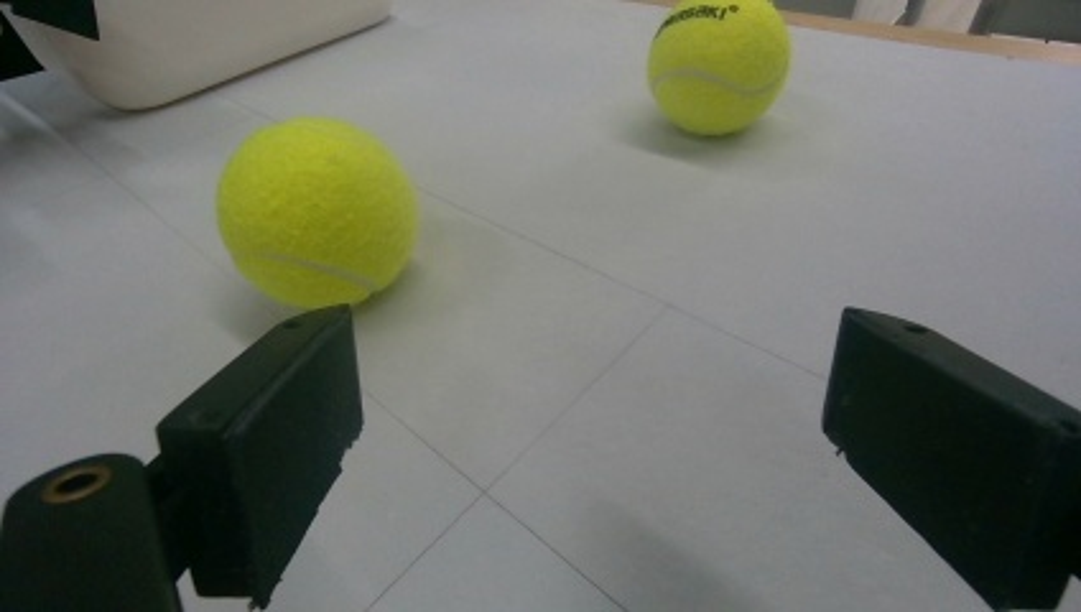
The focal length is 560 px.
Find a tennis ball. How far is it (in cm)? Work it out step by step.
Location: (317, 210)
Opposite edges: (217, 214), (416, 214)
Size in pixels = 416 - 217 = 199 px
Actual size: about 6.2 cm
Depth = focal length * actual size / size in pixels = 560 * 6.2 / 199 = 17.4 cm
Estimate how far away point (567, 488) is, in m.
0.151
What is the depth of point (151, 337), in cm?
20.6
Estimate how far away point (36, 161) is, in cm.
32.1
